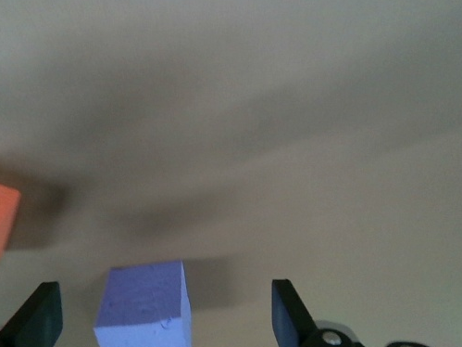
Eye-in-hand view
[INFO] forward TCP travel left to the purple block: 76mm
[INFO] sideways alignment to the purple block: 22mm to the left
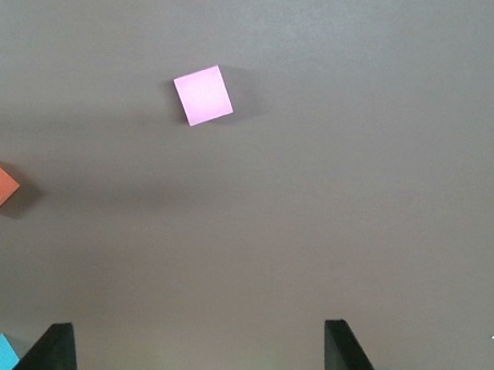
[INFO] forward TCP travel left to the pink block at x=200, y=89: 391mm
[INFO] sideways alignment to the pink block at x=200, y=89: 22mm to the left
